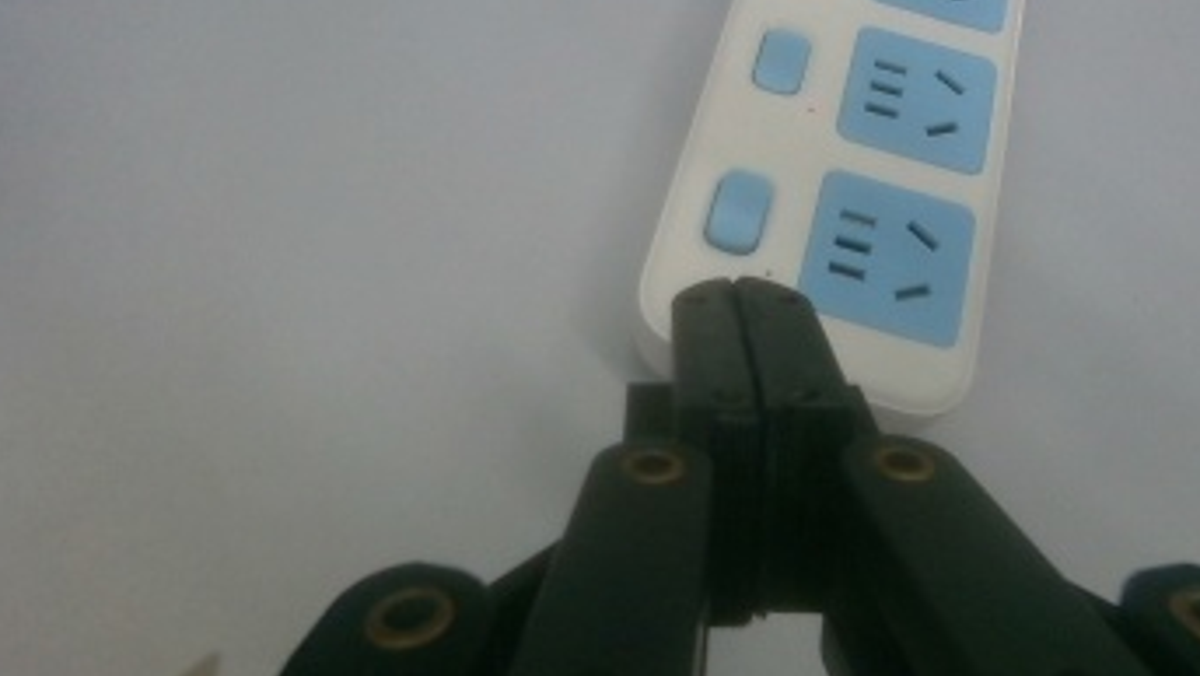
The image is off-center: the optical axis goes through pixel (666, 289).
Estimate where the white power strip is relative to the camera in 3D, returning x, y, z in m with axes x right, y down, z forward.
(0.039, -0.028, 0.171)
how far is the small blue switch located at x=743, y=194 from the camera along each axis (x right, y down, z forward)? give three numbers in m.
(0.017, -0.021, 0.165)
